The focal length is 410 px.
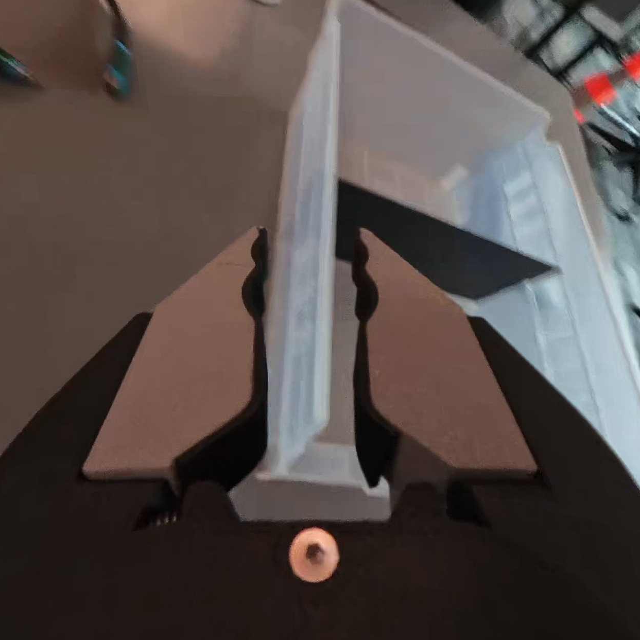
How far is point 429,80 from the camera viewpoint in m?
0.312

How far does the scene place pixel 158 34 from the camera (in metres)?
0.300

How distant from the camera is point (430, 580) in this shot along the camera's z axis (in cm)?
5.2

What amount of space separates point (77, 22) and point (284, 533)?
0.365 metres

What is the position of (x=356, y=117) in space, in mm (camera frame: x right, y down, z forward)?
(31, -178, 342)

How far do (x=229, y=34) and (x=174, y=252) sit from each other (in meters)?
0.228

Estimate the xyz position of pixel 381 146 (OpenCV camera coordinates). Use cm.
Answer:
(5.7, -16.4, 37.0)

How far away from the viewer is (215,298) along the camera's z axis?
99 mm

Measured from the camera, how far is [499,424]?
0.074 meters

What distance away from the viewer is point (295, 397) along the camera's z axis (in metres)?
0.188

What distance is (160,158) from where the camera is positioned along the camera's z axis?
0.269 meters

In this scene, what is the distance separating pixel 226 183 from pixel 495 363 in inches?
9.93

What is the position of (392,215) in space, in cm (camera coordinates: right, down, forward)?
(4.6, -6.8, 25.9)

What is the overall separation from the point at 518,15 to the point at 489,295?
135.85 inches

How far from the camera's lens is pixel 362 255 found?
121 millimetres

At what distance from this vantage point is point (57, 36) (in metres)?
0.259

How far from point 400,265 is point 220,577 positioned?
0.082m
